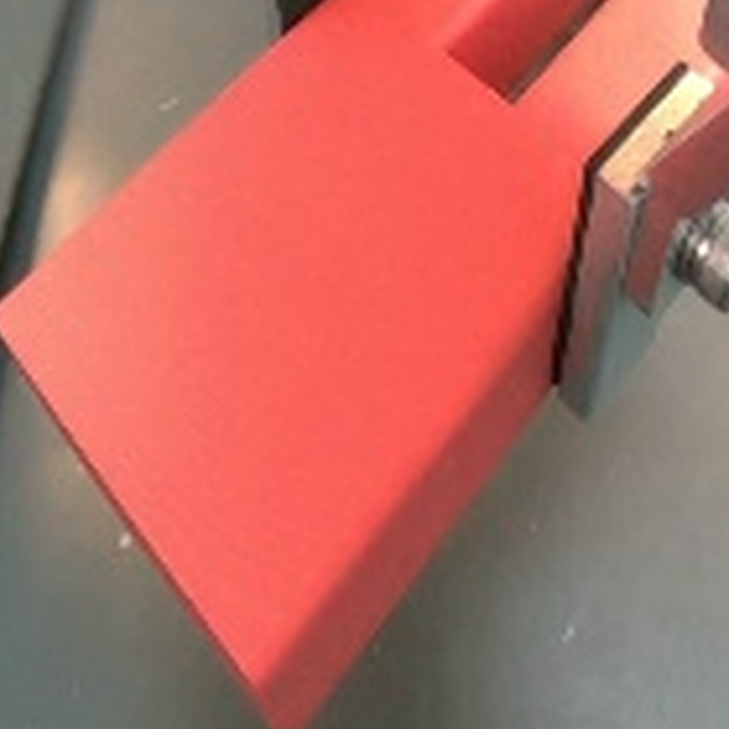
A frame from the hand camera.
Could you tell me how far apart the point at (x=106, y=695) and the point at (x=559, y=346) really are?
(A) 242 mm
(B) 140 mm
(B)
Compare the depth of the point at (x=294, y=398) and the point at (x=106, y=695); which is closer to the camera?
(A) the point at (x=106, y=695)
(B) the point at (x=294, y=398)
(B)
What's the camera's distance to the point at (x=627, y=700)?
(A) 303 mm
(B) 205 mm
(B)
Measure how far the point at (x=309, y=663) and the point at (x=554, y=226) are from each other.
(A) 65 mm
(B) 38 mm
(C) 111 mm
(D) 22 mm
(A)
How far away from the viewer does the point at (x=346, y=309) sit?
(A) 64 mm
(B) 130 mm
(B)
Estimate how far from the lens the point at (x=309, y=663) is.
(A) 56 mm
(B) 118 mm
(B)
